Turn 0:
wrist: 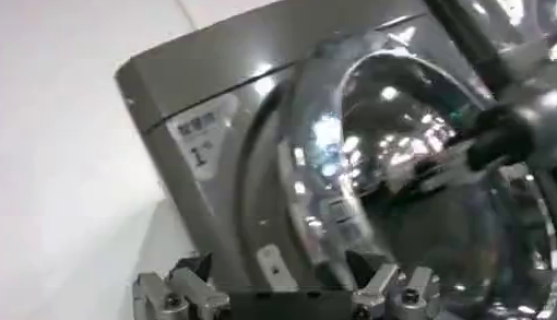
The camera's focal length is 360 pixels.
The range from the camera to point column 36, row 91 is 1.46 metres.
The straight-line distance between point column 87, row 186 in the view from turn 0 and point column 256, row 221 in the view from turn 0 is 1.04 metres.
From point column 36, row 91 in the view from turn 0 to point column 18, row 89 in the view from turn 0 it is 0.07 metres.
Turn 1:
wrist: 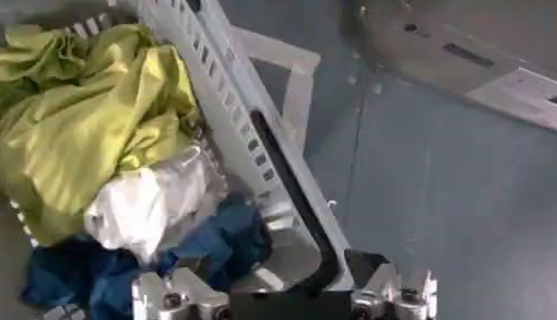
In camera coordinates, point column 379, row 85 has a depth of 0.67 metres.
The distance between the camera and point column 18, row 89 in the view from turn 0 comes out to 1.44 metres.
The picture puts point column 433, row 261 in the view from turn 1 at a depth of 0.63 metres.
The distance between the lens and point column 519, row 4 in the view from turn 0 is 0.88 metres.
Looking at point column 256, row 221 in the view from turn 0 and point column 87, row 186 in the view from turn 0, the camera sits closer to point column 256, row 221 in the view from turn 0.
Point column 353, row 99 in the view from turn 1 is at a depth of 0.64 metres.
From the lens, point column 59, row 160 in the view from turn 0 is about 1.37 metres away.
